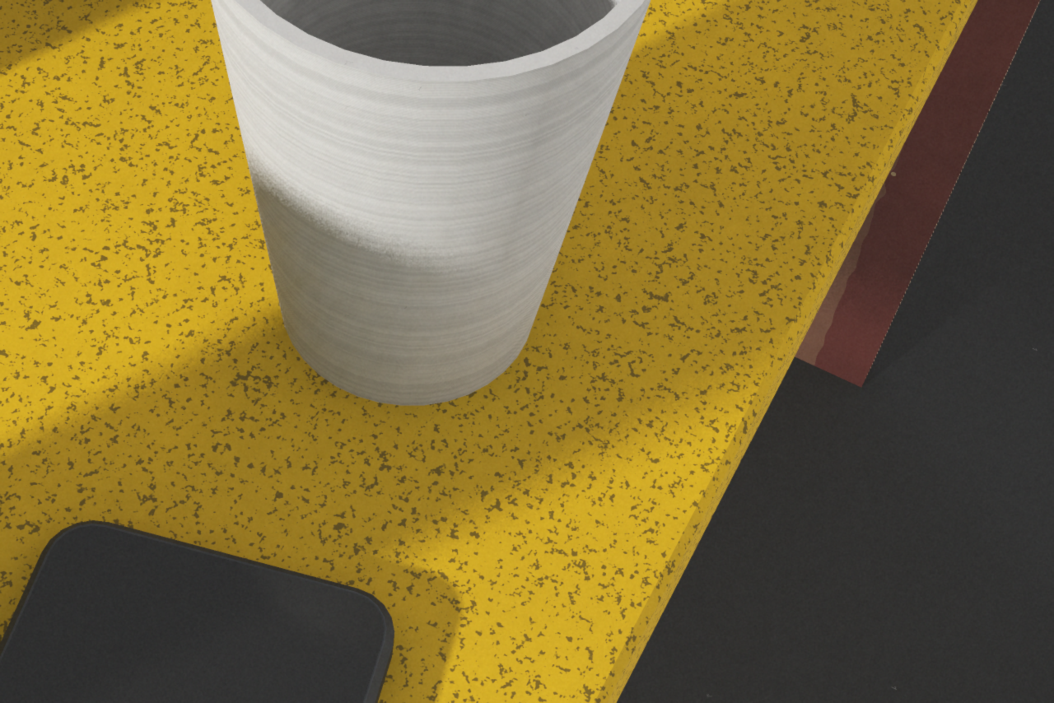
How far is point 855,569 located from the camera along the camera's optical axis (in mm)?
1208

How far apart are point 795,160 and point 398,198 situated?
0.14 metres

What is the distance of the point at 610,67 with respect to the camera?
11.40 inches

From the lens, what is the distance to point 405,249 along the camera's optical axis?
31.2 centimetres

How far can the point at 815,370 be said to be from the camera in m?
1.30

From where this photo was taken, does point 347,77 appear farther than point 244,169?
No

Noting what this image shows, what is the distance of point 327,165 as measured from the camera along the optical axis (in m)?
0.29

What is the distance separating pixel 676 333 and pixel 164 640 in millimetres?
127

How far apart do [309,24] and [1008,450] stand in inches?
40.01

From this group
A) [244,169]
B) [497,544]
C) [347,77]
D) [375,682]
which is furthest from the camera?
[244,169]

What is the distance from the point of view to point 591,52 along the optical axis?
0.28 metres

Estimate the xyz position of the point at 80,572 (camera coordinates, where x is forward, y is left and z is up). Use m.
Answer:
(0.330, 0.083, -0.041)

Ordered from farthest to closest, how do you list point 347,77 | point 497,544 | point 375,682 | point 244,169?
point 244,169, point 497,544, point 375,682, point 347,77

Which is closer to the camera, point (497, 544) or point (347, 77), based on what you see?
point (347, 77)

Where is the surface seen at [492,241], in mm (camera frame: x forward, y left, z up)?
(315, 6, 19)

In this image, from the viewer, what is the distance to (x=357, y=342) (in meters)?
0.35

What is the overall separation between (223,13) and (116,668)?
11.9 centimetres

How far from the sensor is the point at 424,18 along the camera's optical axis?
354mm

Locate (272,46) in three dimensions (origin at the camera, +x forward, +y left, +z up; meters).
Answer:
(0.275, 0.039, 0.047)

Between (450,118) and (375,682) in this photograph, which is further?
(375,682)

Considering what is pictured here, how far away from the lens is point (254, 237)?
1.269 ft

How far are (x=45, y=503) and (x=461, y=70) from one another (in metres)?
0.13
